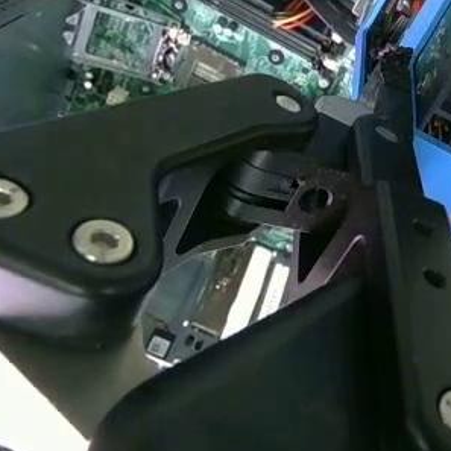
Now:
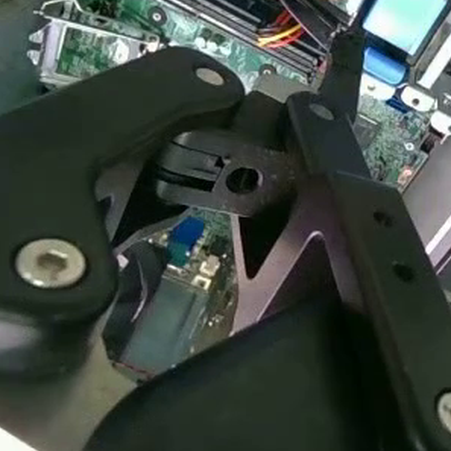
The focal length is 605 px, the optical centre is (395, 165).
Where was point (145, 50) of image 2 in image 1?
[166, 38]
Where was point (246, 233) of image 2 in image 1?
on the gripper
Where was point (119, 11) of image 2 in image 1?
out of view
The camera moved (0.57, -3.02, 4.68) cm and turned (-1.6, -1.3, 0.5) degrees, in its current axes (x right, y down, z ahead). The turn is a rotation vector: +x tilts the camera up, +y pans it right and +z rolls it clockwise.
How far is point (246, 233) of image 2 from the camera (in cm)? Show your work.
Same point in image 1: it moves with the camera, so can't triangulate
Depth: about 10.8 cm
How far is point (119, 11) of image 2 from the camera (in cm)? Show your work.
Same point in image 1: out of view, so can't triangulate
Depth: about 37.2 cm
